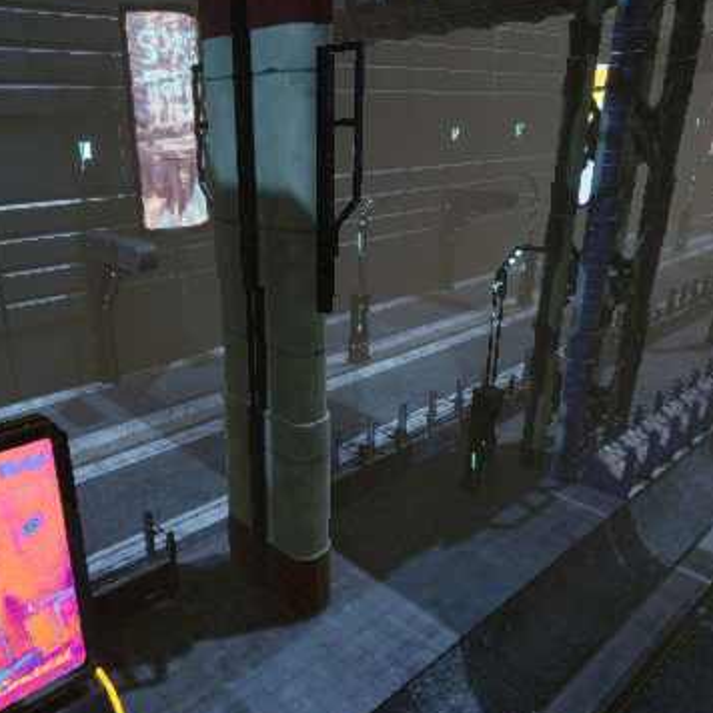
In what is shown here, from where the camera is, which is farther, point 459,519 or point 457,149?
point 457,149

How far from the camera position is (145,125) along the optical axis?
1967 centimetres

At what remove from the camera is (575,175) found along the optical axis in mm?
13597

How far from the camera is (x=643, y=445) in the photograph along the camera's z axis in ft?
54.0

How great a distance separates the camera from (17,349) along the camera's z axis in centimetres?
1838

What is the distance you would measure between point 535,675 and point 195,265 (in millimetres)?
16337

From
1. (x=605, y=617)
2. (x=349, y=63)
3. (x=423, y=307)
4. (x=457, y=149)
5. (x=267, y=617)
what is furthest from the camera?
(x=457, y=149)

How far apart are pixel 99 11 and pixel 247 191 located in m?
12.9

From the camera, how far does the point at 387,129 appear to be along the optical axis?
27697mm

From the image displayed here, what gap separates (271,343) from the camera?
9674 mm

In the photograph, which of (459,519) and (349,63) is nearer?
(459,519)

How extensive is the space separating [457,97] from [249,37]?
23866 mm

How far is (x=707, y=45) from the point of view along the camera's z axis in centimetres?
3778

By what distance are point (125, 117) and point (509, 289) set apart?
20401 mm

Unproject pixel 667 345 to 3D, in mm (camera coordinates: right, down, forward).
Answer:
(11193, -399, 25121)

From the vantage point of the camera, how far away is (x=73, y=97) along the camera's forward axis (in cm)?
1764

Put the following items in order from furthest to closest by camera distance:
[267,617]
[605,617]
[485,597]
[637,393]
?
[637,393], [605,617], [485,597], [267,617]

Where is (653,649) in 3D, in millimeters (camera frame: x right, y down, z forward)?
(4845, 4881, 11345)

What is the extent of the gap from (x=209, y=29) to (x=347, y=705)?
9.89m

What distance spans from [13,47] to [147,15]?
425 cm

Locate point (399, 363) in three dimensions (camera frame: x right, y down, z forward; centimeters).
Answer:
(136, 25, 2271)

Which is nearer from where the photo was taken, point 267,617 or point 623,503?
point 267,617

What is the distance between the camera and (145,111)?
1934 centimetres
